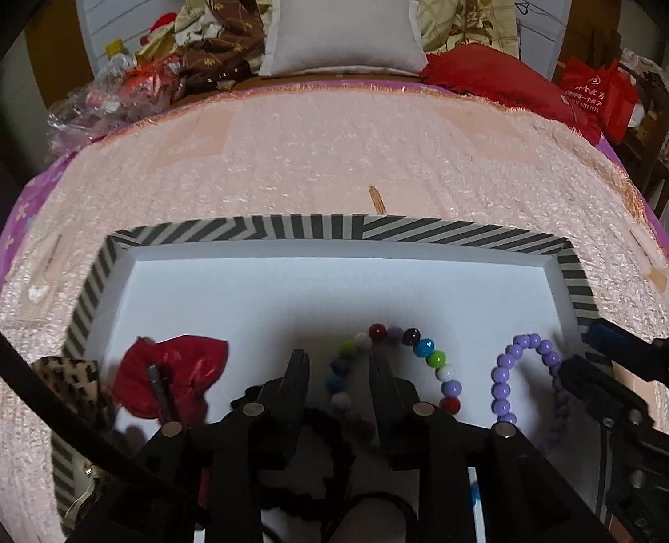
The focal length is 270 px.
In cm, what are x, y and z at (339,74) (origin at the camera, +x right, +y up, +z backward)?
(0.8, 46.1, -51.6)

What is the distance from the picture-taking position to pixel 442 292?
0.506ft

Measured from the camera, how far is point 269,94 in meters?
0.340

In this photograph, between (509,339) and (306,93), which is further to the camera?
(306,93)

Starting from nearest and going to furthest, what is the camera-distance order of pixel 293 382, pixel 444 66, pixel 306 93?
pixel 293 382
pixel 306 93
pixel 444 66

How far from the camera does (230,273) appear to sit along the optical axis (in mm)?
166

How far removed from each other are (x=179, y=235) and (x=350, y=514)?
0.609 feet

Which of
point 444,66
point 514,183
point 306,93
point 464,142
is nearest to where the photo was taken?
point 514,183

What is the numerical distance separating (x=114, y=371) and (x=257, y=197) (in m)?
0.171

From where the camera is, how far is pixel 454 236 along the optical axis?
14.8 cm

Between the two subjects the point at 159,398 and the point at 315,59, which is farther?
the point at 315,59

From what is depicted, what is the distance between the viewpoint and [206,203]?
21.3 cm

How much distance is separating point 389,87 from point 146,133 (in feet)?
1.274

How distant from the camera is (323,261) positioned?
0.167 m

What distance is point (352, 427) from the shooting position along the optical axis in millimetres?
115

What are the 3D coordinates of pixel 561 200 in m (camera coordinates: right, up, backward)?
(0.246, 0.083, -0.214)

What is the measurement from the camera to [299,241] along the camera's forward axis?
0.158 meters

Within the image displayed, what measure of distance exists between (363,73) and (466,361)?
2.108 feet

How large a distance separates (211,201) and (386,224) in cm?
15.4

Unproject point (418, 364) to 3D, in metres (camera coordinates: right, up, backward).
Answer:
(0.044, -0.048, -0.132)

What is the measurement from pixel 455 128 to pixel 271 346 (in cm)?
31.2

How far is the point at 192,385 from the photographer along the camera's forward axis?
11.9 cm

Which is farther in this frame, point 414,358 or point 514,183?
point 514,183
